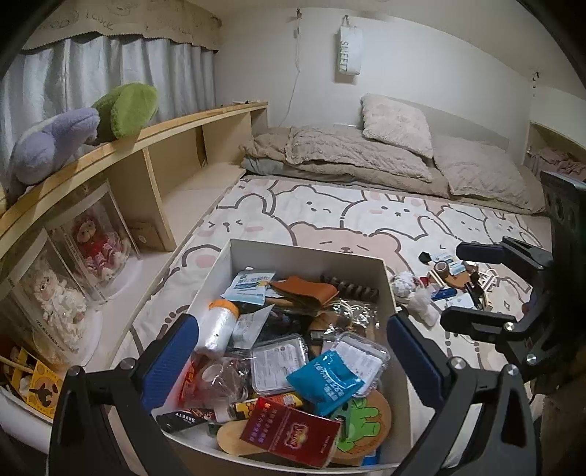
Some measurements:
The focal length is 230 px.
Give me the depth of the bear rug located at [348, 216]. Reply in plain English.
I'd say 69.7 cm.
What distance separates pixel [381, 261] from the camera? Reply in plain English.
Maybe 34.9 cm.
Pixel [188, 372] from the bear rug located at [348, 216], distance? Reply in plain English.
Straight line: 62.1 cm.
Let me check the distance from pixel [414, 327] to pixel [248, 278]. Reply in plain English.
It comes to 31.5 cm.
